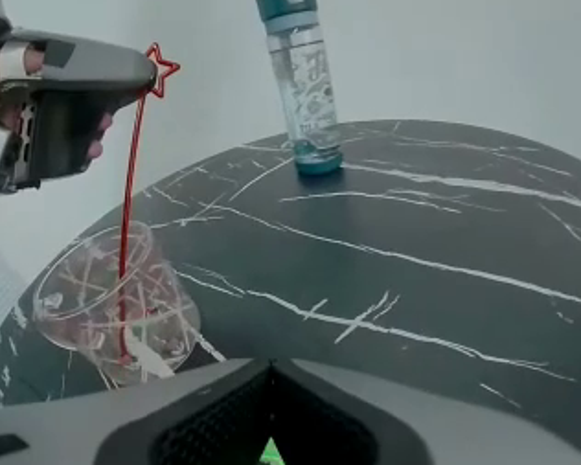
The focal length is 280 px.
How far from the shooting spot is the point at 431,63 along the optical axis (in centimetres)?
54.6

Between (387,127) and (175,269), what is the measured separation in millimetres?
432

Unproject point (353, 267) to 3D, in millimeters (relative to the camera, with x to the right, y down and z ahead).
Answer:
(53, 29, 228)

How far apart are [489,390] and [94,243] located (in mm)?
290

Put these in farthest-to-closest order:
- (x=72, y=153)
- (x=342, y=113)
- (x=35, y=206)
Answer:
(x=35, y=206)
(x=342, y=113)
(x=72, y=153)

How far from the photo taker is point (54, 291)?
6.40 inches

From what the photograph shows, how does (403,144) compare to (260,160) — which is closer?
(403,144)

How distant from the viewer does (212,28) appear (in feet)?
1.728

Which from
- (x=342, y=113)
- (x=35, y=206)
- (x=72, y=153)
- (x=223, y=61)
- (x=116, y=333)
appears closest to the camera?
(x=116, y=333)

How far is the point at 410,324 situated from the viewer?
17.4cm

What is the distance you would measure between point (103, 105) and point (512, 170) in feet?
1.419

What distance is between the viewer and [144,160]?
706 millimetres

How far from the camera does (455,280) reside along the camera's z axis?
19.3cm

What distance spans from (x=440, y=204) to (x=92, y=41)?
0.331 meters

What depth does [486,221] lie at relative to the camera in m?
0.233

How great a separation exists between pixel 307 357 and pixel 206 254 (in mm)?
163

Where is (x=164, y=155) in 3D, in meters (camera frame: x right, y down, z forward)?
(-0.344, -0.211, 0.698)

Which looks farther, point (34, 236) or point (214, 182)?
point (34, 236)

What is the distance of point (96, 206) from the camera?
0.740 m

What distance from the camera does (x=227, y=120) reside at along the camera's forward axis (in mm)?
647

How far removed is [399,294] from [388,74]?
1.895ft

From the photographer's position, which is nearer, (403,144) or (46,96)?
(46,96)

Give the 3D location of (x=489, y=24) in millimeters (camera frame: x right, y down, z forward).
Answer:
(467, -473, 469)
